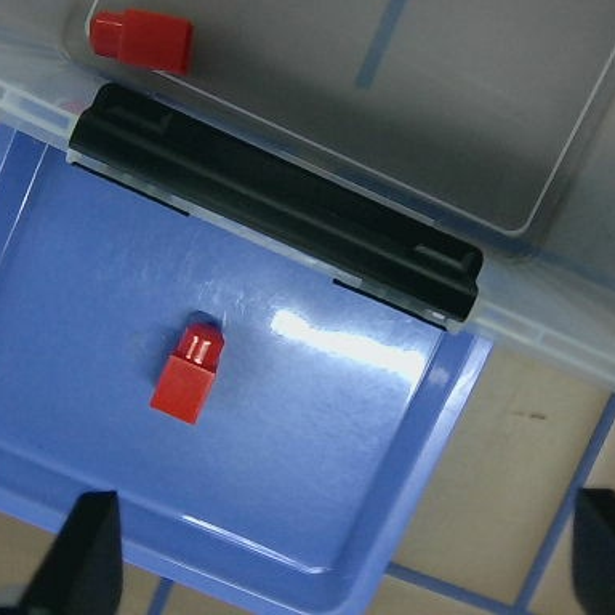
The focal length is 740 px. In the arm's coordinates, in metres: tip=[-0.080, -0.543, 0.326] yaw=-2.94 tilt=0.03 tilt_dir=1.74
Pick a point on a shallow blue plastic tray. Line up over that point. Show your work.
Shallow blue plastic tray: at (276, 503)
Spot straight below the gripper: (312, 256)
Gap right in the picture: about -0.025 m
Gap up in the picture: about -0.171 m
Picture right, in the arm's axes = (cos(yaw), sin(yaw)) = (cos(-2.94), sin(-2.94)) = (-0.980, -0.200)
Picture up, in the arm's axes = (-sin(yaw), cos(yaw)) = (0.200, -0.980)
Move = gap right * picture right + gap up * picture up = -0.025 * (-0.980, -0.200) + (-0.171) * (0.200, -0.980) = (-0.010, 0.173) m
New position = tip + move = (-0.080, -0.543) + (-0.010, 0.173) = (-0.090, -0.370) m
Distance to move = sqrt((-0.010)^2 + 0.173^2) = 0.173 m
Lined up already (within 0.02 m)? 0.173 >= 0.02, so no
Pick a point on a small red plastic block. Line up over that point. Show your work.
Small red plastic block: at (144, 39)
Spot straight below the gripper: (312, 256)
Gap right in the picture: about -0.097 m
Gap up in the picture: about 0.133 m
Picture right, in the arm's axes = (cos(yaw), sin(yaw)) = (cos(-2.94), sin(-2.94)) = (-0.980, -0.200)
Picture up, in the arm's axes = (-sin(yaw), cos(yaw)) = (0.200, -0.980)
Move = gap right * picture right + gap up * picture up = -0.097 * (-0.980, -0.200) + 0.133 * (0.200, -0.980) = (0.122, -0.111) m
New position = tip + move = (-0.080, -0.543) + (0.122, -0.111) = (0.042, -0.654) m
Distance to move = sqrt(0.122^2 + (-0.111)^2) = 0.165 m
Lined up already (within 0.02 m)? 0.165 >= 0.02, so no
